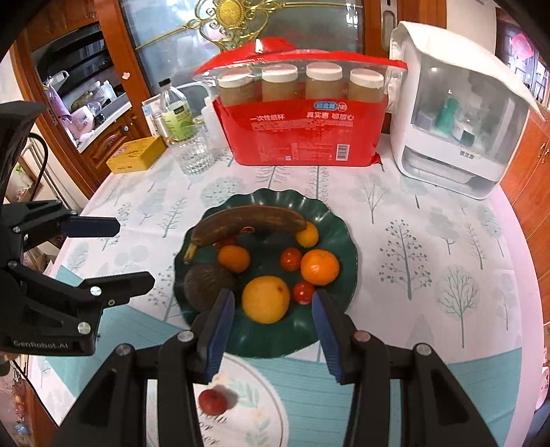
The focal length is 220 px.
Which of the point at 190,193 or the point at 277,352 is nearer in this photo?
the point at 277,352

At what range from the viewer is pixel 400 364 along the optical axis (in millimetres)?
60

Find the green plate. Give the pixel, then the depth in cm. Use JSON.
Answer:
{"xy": [272, 343], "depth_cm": 21.0}

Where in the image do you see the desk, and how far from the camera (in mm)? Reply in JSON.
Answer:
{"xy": [432, 242], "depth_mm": 274}

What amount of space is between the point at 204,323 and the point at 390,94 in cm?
47.7

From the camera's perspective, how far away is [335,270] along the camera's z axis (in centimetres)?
23.6

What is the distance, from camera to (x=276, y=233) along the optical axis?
0.310 meters

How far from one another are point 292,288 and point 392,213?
0.205 metres

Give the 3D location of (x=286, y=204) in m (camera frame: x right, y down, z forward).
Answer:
(0.018, -0.028, 0.328)

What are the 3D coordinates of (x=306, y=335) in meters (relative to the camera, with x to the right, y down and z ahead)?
(0.034, 0.120, 0.209)

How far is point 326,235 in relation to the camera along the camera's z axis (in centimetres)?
29.0

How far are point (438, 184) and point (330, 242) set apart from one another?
0.930ft

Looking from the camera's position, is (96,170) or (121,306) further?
(96,170)

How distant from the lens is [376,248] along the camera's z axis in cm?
28.3

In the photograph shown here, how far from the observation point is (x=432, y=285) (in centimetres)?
23.5

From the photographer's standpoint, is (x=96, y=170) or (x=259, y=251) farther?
(x=96, y=170)

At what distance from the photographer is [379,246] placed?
285mm

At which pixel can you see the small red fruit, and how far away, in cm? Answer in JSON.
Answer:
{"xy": [212, 402], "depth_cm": 16.4}

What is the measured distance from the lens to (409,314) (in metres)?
0.219

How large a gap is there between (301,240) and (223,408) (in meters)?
0.228
